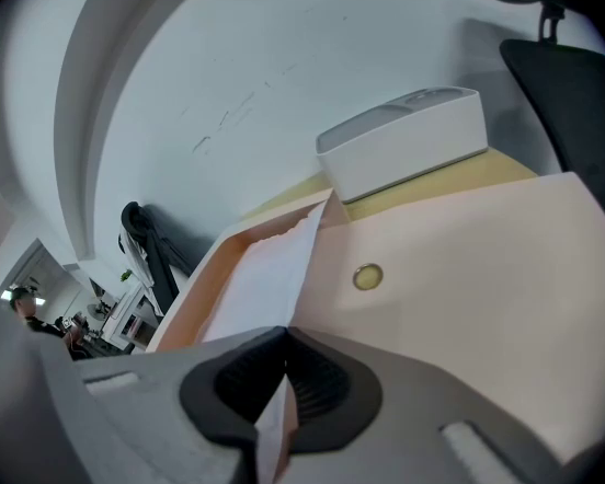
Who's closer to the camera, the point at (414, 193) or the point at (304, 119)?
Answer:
the point at (414, 193)
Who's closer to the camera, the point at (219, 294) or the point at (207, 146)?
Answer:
the point at (219, 294)
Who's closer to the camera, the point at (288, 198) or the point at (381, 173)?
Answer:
the point at (381, 173)
